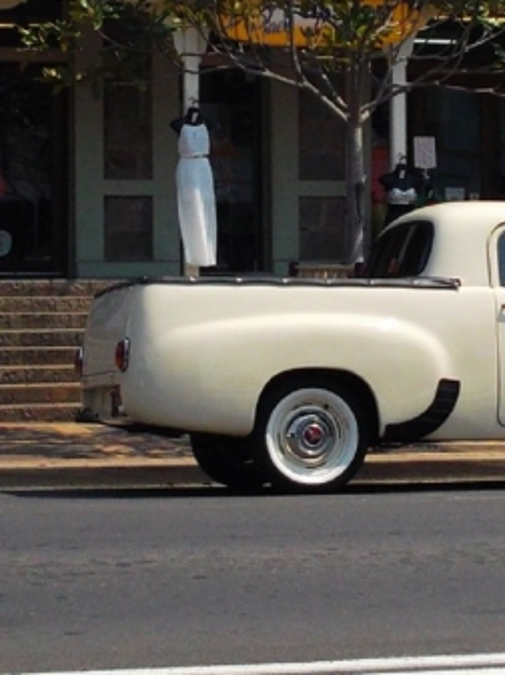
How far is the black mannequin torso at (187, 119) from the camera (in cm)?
1631.2
